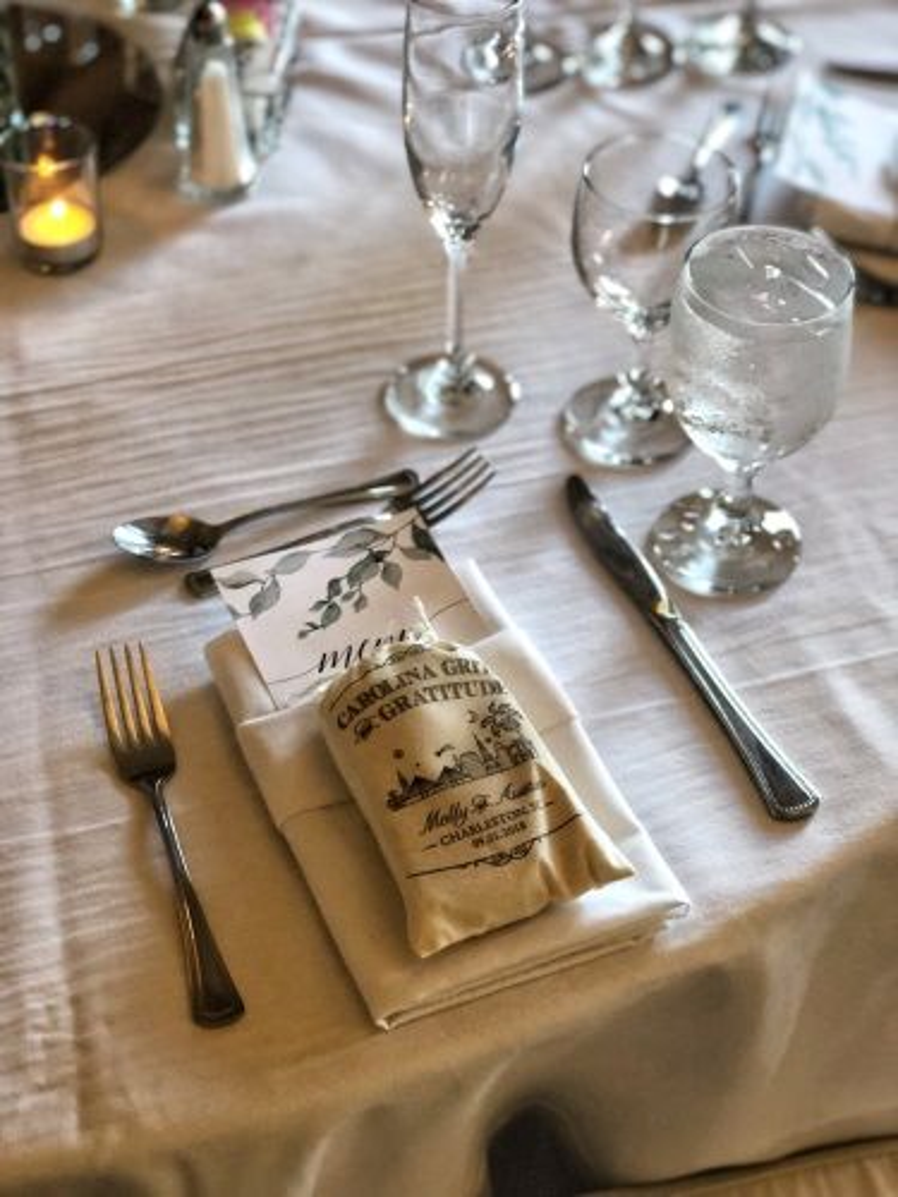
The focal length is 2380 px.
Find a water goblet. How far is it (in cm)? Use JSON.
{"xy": [750, 393], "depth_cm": 107.0}
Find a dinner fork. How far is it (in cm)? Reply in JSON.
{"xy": [149, 774], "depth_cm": 103.2}
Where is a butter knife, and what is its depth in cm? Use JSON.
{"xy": [693, 659], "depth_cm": 108.9}
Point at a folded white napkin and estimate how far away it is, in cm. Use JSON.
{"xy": [365, 867], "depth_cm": 97.8}
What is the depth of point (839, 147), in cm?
139.6
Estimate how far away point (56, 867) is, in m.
1.001
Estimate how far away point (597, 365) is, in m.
1.263
